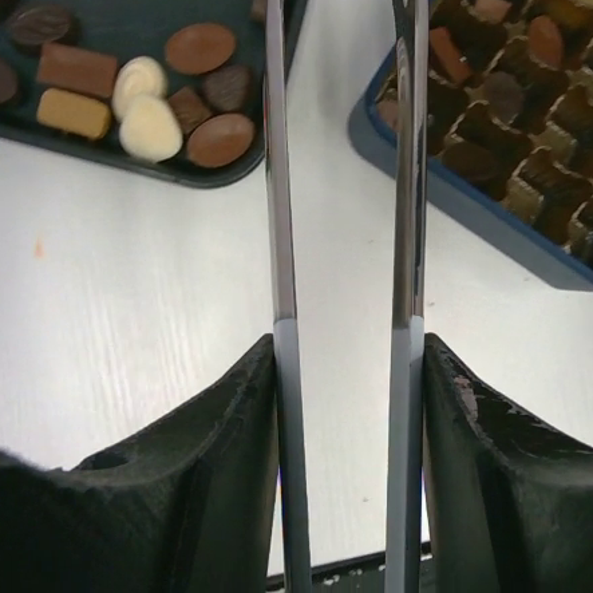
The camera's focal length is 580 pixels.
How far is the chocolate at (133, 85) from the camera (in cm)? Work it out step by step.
True span ≈ 3.0 cm
Edge pixels: (112, 97), (163, 70)
Span in the image = sqrt((163 - 112)^2 + (97 - 70)^2) = 58 px
Depth = focal length * true span / span in the image = 580 * 3.0 / 58 = 30.0 cm
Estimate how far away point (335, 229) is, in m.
0.34
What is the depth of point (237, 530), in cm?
8.3
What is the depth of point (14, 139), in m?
0.28
